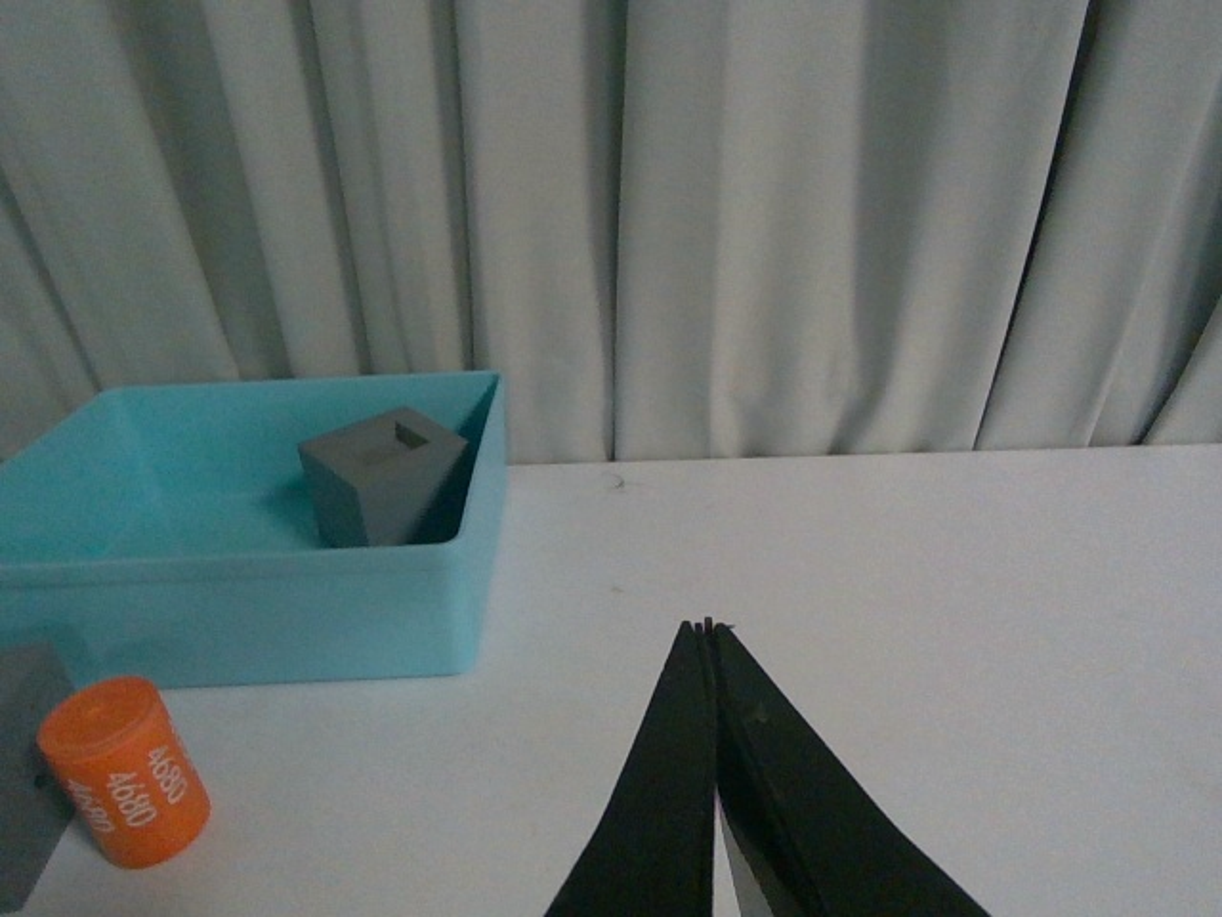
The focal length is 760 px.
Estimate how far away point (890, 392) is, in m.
0.671
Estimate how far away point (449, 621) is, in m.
0.448
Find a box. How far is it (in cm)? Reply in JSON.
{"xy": [149, 514], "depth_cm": 63.9}
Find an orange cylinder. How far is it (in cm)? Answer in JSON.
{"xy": [111, 746], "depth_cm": 33.6}
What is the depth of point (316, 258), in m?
0.585
